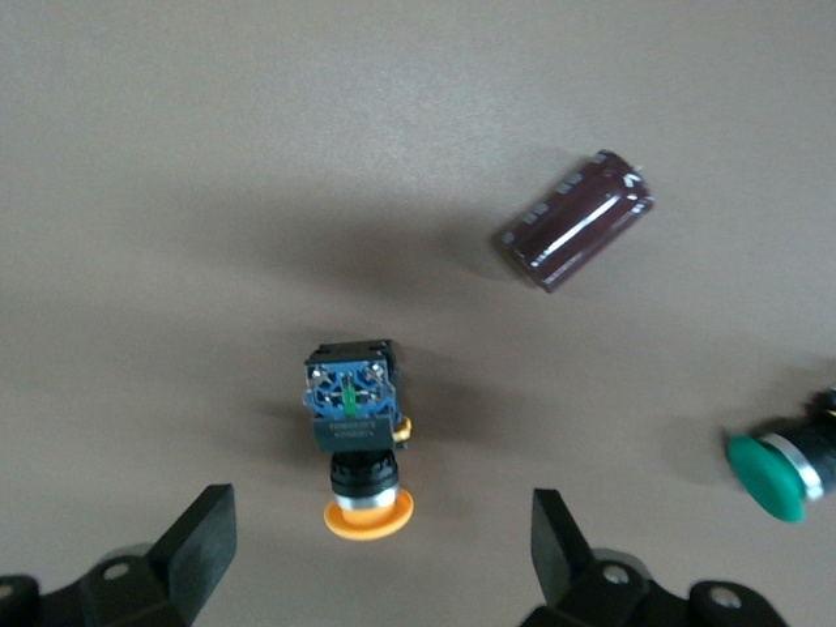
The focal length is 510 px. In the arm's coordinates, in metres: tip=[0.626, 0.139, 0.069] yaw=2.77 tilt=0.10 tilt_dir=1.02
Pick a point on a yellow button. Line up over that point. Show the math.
Yellow button: at (354, 436)
Going straight down, the gripper lands at: (395, 440)
Error right in the picture ≈ -0.016 m
Error up in the picture ≈ 0.002 m
Picture right, in the arm's axes = (cos(yaw), sin(yaw)) = (cos(2.77), sin(2.77)) = (-0.932, 0.363)
Picture up, in the arm's axes = (-sin(yaw), cos(yaw)) = (-0.363, -0.932)
Move = error right * picture right + error up * picture up = -0.016 * (-0.932, 0.363) + 0.002 * (-0.363, -0.932) = (0.014, -0.008) m
Goal = tip + move = (0.626, 0.139) + (0.014, -0.008) = (0.640, 0.131) m
Distance to move = sqrt(0.014^2 + (-0.008)^2) = 0.016 m
Already lined up (within 0.02 m)? 0.016 < 0.02, so yes
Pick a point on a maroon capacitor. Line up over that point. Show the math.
Maroon capacitor: at (576, 222)
Going straight down, the gripper lands at: (395, 440)
Error right in the picture ≈ 0.068 m
Error up in the picture ≈ 0.087 m
Picture right, in the arm's axes = (cos(yaw), sin(yaw)) = (cos(2.77), sin(2.77)) = (-0.932, 0.363)
Picture up, in the arm's axes = (-sin(yaw), cos(yaw)) = (-0.363, -0.932)
Move = error right * picture right + error up * picture up = 0.068 * (-0.932, 0.363) + 0.087 * (-0.363, -0.932) = (-0.095, -0.056) m
Goal = tip + move = (0.626, 0.139) + (-0.095, -0.056) = (0.531, 0.083) m
Distance to move = sqrt((-0.095)^2 + (-0.056)^2) = 0.110 m
Already lined up (within 0.02 m)? 0.110 >= 0.02, so no
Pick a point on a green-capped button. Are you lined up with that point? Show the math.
Green-capped button: at (777, 473)
Going straight down, the gripper lands at: (395, 440)
Error right in the picture ≈ 0.159 m
Error up in the picture ≈ -0.016 m
Picture right, in the arm's axes = (cos(yaw), sin(yaw)) = (cos(2.77), sin(2.77)) = (-0.932, 0.363)
Picture up, in the arm's axes = (-sin(yaw), cos(yaw)) = (-0.363, -0.932)
Move = error right * picture right + error up * picture up = 0.159 * (-0.932, 0.363) + (-0.016) * (-0.363, -0.932) = (-0.142, 0.073) m
Goal = tip + move = (0.626, 0.139) + (-0.142, 0.073) = (0.484, 0.212) m
Distance to move = sqrt((-0.142)^2 + 0.073^2) = 0.160 m
Lined up (within 0.02 m)? 0.160 >= 0.02, so no
